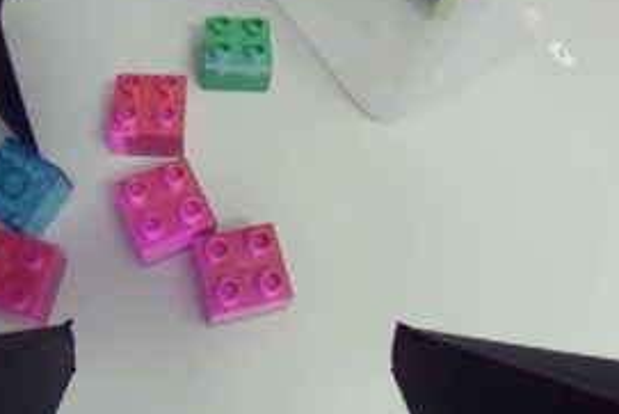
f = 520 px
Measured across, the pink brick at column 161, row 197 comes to 1.2 inches.
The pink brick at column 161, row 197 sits 7.9 inches from the camera.
